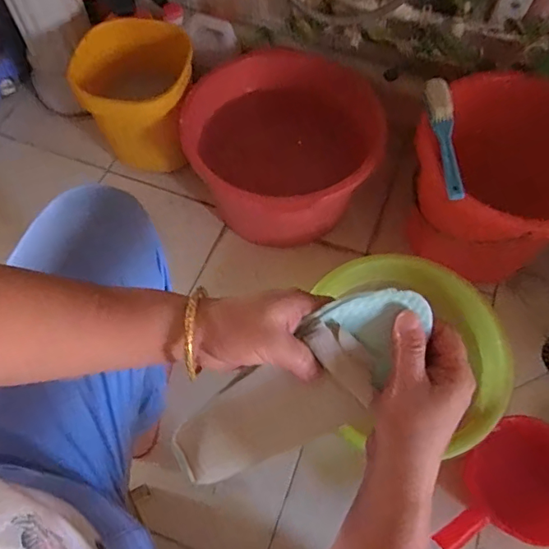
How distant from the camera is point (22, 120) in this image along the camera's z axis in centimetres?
115.6

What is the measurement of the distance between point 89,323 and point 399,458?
0.23 m

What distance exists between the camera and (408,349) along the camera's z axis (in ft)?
1.08

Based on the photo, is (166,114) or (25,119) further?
(25,119)

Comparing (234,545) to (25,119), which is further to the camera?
(25,119)

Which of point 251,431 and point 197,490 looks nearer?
point 251,431

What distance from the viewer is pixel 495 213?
724 mm

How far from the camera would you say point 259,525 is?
0.76 m

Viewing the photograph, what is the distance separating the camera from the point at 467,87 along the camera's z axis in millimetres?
800

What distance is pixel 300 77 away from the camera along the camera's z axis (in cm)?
101.7

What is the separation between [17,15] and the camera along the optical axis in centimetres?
101.9

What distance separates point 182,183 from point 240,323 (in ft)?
2.55

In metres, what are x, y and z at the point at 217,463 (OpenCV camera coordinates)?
(-0.043, 0.144, 0.369)

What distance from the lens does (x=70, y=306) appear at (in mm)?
337

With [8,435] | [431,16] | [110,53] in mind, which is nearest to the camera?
[8,435]

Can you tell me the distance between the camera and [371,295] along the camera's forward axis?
34.0cm

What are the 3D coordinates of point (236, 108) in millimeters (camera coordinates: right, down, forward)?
(-87, -375, 1101)

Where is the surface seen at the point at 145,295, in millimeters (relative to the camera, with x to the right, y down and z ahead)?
(-93, 15, 348)

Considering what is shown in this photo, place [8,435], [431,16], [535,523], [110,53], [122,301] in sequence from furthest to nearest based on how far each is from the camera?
[110,53] > [431,16] > [535,523] > [8,435] > [122,301]

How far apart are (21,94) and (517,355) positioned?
1.21 meters

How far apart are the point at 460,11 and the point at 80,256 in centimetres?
72.5

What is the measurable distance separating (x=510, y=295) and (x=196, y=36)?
0.80 meters

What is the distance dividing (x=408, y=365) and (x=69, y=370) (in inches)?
9.48
